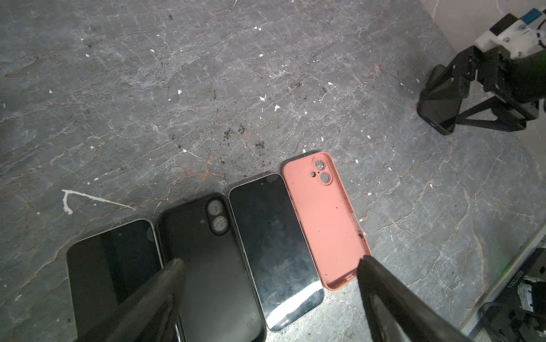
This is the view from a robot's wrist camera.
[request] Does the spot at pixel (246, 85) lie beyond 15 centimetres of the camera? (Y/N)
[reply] Y
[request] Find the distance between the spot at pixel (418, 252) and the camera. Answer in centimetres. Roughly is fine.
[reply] approx. 27 centimetres
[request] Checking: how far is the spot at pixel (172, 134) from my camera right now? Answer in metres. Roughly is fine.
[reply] approx. 0.23 metres
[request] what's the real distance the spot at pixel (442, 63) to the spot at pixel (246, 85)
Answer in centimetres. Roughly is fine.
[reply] approx. 46 centimetres
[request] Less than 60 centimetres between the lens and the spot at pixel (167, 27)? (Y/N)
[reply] Y
